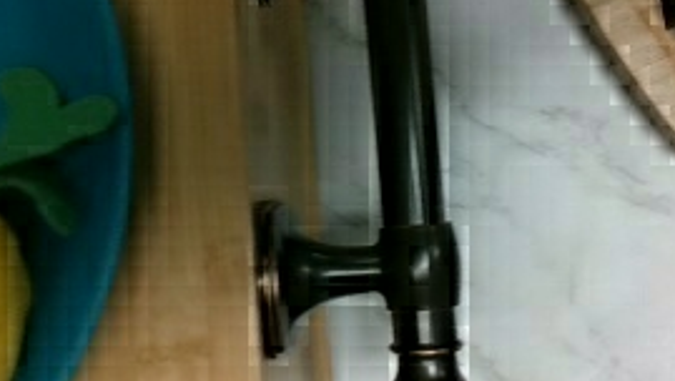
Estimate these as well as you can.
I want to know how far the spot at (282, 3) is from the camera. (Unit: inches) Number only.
12.3
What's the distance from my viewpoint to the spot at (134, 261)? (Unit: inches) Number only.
8.8
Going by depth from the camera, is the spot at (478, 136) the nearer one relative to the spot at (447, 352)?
No.
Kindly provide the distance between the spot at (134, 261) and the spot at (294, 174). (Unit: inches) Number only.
4.0
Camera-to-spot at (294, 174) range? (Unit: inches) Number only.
12.3
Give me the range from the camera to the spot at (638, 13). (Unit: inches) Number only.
12.5
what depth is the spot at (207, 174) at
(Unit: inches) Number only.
8.8
